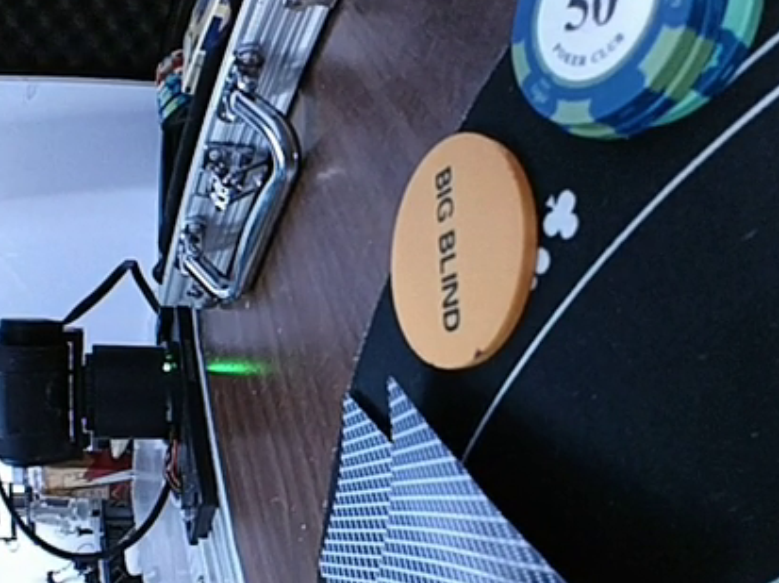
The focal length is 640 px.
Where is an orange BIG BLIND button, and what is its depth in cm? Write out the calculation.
Pixel: (463, 249)
Opposite edges: (449, 368), (479, 134)
Size in pixels = sqrt((479 - 449)^2 + (368 - 134)^2) = 236 px
Physical size: about 4.7 cm
Depth = focal length * physical size / size in pixels = 640 * 4.7 / 236 = 12.7 cm
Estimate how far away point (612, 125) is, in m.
0.089
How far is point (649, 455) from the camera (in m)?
0.090
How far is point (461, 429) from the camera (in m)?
0.131
